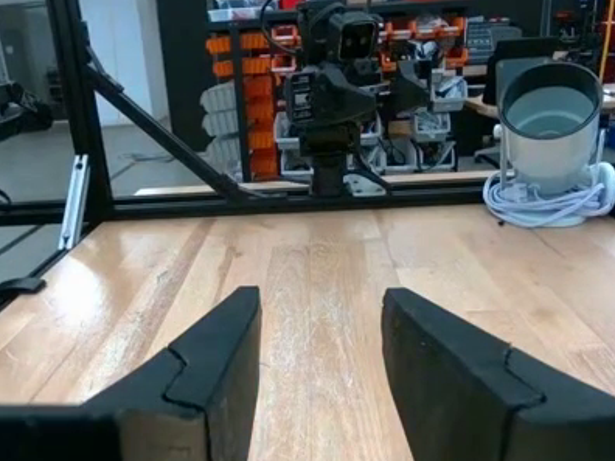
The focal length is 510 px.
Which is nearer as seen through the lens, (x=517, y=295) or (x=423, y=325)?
(x=423, y=325)

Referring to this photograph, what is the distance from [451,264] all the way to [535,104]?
0.912 feet

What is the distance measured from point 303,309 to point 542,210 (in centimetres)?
35.7

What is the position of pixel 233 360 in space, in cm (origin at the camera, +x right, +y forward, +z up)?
(-1.1, 7.1, -1.8)

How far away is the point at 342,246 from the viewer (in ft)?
1.899

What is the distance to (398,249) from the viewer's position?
0.567 metres

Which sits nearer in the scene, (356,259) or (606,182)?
(356,259)

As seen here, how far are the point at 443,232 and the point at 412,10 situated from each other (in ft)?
6.165

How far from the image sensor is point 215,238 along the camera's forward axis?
0.620m

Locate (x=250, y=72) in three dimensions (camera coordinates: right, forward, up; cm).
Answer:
(-29.7, 257.7, 82.3)

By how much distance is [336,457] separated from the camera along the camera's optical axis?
307 millimetres

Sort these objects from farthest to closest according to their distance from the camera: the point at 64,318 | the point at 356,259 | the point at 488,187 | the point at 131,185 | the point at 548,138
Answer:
1. the point at 131,185
2. the point at 488,187
3. the point at 548,138
4. the point at 356,259
5. the point at 64,318

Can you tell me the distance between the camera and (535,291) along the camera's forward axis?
0.473 meters

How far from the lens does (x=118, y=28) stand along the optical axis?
15.023 ft

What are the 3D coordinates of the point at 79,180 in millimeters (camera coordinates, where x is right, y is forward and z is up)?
(-324, 690, 71)

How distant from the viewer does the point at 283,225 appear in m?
0.646

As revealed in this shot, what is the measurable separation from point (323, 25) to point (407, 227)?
0.873 ft

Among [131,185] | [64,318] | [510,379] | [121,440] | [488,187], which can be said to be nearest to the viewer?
[121,440]

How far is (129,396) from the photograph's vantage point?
0.196 feet

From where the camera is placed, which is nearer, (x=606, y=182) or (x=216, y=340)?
(x=216, y=340)

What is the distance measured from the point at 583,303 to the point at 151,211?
1.767 feet

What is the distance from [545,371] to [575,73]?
2.203 feet

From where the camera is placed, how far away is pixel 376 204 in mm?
692
